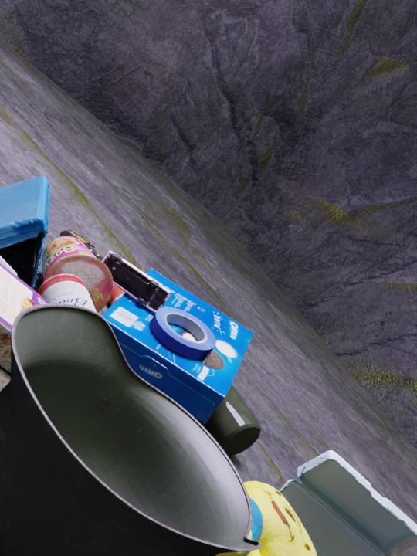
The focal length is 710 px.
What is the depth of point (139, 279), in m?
0.999
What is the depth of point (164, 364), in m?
1.005
